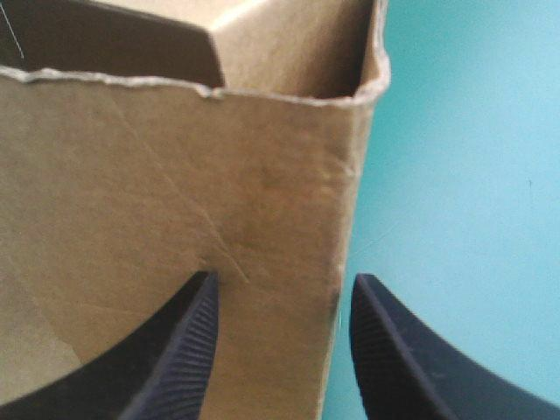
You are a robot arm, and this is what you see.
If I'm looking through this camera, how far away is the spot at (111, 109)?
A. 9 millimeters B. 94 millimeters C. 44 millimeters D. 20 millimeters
B
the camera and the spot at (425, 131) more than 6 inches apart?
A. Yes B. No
A
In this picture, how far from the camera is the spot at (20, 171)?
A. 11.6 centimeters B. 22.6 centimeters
A
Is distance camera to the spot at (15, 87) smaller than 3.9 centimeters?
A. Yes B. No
B
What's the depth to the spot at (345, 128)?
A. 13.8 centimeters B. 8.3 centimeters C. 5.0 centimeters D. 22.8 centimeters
B
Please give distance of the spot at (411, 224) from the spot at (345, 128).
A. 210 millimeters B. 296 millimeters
A
